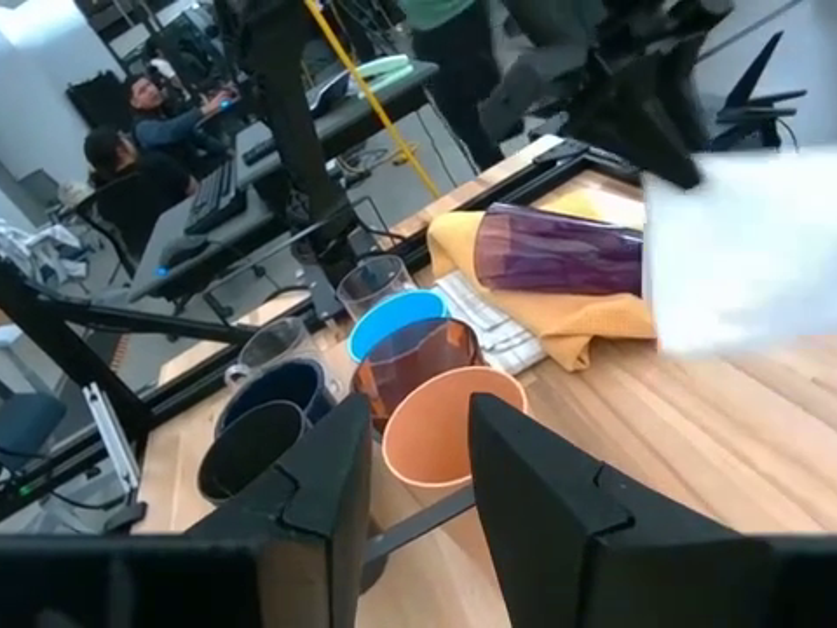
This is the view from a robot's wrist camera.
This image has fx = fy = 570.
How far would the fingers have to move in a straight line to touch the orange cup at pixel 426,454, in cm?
Close to 21.2 centimeters.
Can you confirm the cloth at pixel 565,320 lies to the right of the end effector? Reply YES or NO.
YES
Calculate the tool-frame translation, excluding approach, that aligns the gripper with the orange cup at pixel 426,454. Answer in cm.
Move 2.0 centimeters to the right and 12.5 centimeters down.
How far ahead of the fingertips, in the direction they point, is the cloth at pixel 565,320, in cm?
Still 36.8 centimeters.
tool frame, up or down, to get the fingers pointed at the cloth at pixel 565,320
To aim directly at the cloth at pixel 565,320, the end effector must shift, in its own frame, down.
